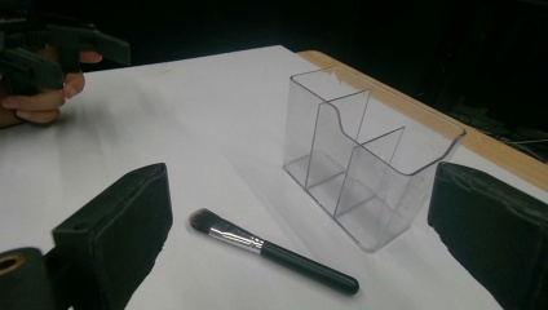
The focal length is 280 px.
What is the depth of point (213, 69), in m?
0.507
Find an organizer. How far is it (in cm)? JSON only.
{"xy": [359, 163], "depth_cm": 20.1}
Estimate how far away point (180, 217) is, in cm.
24.6
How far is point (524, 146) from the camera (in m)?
1.587
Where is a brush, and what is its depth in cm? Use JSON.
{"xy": [208, 222], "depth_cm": 23.1}
